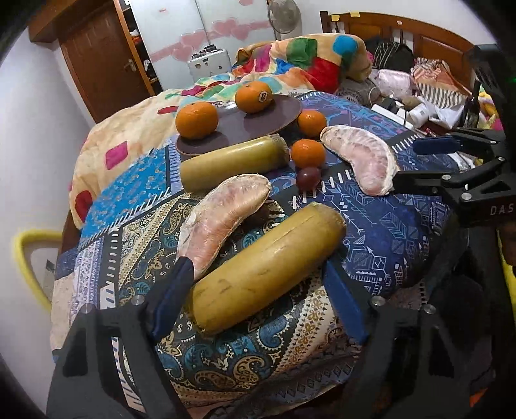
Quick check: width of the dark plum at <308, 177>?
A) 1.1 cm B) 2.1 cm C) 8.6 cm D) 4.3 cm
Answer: B) 2.1 cm
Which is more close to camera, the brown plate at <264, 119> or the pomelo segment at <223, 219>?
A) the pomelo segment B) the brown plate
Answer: A) the pomelo segment
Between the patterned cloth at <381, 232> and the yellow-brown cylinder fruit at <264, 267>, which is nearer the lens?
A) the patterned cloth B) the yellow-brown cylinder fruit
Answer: B) the yellow-brown cylinder fruit
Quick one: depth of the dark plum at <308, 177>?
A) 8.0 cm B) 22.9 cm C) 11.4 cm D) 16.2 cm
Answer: D) 16.2 cm
